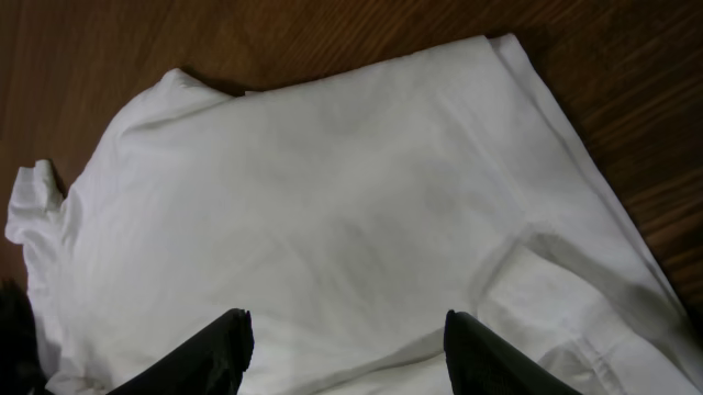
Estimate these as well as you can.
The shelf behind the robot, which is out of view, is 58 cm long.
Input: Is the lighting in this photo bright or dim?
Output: The lighting is rather dim.
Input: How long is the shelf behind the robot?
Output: The shelf behind the robot is 58 cm long.
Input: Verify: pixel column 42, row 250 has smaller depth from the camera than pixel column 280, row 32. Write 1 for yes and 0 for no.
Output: 0
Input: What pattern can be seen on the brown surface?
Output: Dark wood grain streaks
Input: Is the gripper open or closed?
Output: The gripper is open, with a wide gap between its two fingers.
